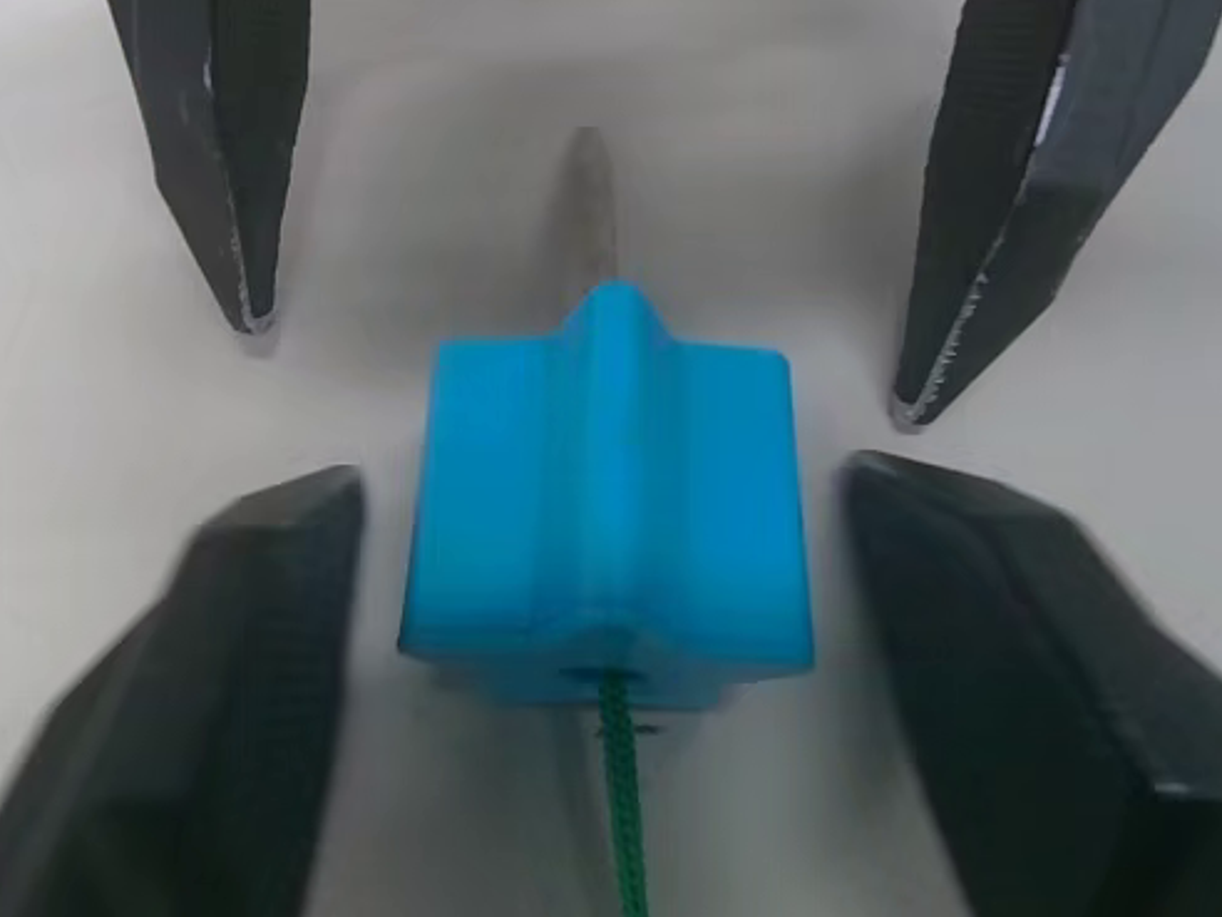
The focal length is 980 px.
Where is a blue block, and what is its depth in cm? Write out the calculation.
Pixel: (609, 518)
Edge pixels: (605, 670), (618, 285)
Apparent size = sqrt((618 - 605)^2 + (670 - 285)^2) = 385 px
Real size ≈ 3.2 cm
Depth = focal length * real size / apparent size = 980 * 3.2 / 385 = 8.1 cm
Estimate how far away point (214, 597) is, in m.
0.07
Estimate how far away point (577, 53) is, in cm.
12.7
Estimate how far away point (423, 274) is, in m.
0.12
